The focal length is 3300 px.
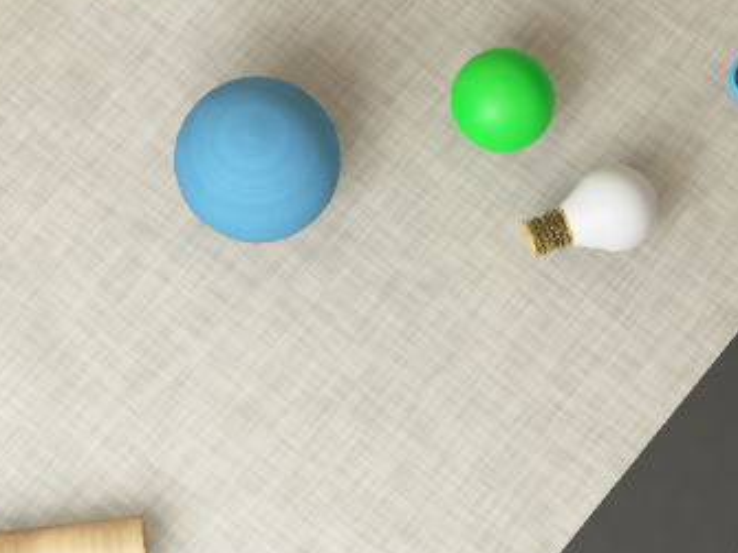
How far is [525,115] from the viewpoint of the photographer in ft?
4.34

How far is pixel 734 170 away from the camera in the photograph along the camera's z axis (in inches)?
53.25

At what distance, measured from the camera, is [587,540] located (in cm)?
131.2

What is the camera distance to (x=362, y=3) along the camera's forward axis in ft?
4.52

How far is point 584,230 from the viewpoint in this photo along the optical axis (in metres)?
1.32

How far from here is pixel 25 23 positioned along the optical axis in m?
1.38

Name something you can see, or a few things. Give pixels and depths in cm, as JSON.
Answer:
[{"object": "ball", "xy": [256, 159], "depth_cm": 129.0}, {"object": "bulb", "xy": [598, 214], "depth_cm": 131.6}]

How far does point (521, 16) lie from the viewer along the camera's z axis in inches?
54.08

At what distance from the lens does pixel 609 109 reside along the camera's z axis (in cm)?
136.1
